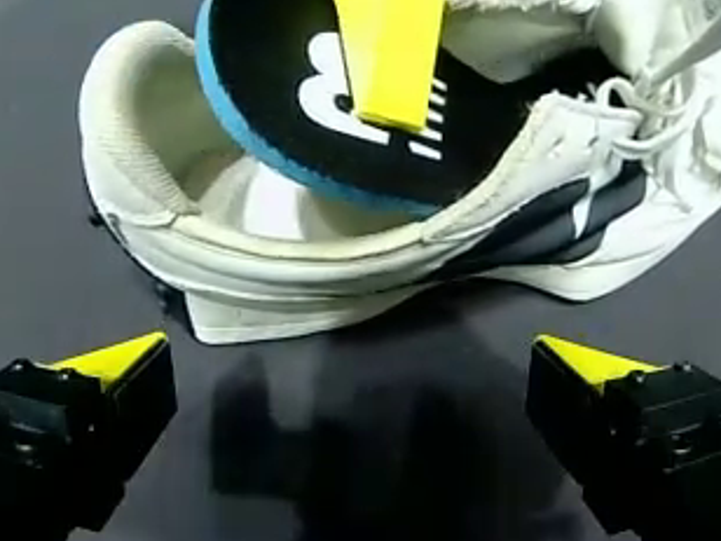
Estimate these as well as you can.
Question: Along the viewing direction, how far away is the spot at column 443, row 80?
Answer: Approx. 0.117 metres

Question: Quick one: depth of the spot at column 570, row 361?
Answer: Approx. 0.091 metres

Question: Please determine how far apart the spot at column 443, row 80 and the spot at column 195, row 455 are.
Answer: Approx. 0.165 metres

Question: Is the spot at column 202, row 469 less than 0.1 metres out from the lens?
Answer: No

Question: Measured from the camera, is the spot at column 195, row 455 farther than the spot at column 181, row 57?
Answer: Yes

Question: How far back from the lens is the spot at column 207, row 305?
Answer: Approx. 0.176 metres

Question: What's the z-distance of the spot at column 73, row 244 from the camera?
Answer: Approx. 0.201 metres

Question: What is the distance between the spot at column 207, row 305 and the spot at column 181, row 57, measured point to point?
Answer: Approx. 0.090 metres

